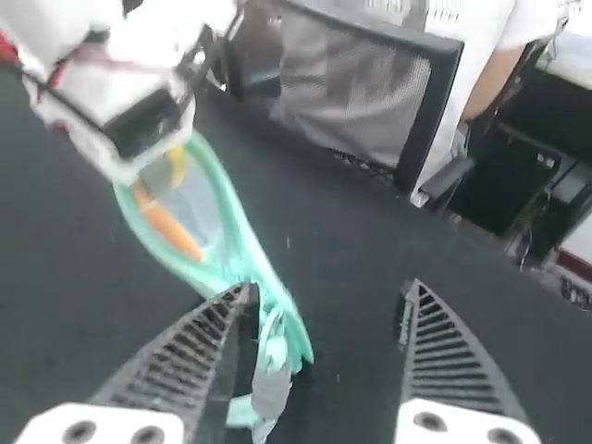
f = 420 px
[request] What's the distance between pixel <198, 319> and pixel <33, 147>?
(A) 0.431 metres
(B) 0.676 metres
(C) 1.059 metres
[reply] A
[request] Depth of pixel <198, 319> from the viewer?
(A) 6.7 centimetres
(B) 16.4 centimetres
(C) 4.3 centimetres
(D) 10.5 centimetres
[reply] D
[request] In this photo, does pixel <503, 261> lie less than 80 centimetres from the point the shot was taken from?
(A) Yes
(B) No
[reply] A
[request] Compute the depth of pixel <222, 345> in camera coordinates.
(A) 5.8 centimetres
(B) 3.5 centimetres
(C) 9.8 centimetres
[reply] C
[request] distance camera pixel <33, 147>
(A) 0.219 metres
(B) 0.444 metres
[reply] B
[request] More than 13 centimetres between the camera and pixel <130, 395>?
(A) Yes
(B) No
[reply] B
